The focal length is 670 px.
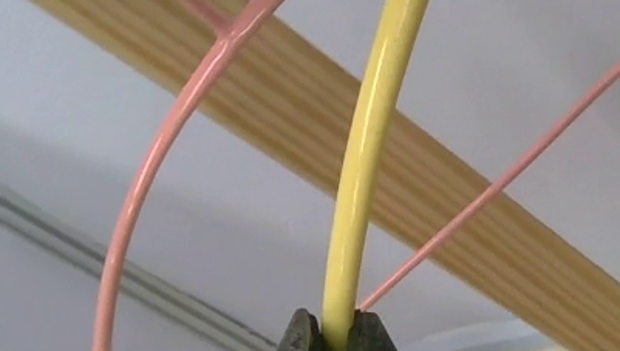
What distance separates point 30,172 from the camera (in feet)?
2.51

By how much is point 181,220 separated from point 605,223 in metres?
0.44

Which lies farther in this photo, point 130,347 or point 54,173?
point 130,347

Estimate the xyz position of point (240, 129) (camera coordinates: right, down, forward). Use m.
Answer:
(-0.027, -0.018, 0.277)

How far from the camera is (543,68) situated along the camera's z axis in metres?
0.47

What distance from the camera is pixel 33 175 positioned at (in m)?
0.77

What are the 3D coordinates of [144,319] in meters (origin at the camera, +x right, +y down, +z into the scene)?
(-0.211, 0.186, 0.867)

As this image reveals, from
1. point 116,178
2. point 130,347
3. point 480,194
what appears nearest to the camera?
point 480,194

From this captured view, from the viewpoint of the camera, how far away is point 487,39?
46.2 centimetres

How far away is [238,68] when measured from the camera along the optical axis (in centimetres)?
26.8

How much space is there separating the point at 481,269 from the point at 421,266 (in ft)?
1.22

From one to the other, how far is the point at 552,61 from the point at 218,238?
17.07 inches

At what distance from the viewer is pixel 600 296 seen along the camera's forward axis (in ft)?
1.15

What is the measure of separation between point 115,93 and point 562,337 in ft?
1.45

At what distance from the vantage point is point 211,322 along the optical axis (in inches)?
35.35

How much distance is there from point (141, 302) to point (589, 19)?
25.59 inches

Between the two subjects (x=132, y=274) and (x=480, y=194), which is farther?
(x=132, y=274)

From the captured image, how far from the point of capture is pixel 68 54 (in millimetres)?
598

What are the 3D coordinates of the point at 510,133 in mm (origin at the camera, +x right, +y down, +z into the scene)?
(159, -32, 519)

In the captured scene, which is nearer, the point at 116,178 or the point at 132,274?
the point at 116,178

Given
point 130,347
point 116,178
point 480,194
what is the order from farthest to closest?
point 130,347 → point 116,178 → point 480,194

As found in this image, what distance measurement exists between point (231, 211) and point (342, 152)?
43.8 cm

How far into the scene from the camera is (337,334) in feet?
0.41
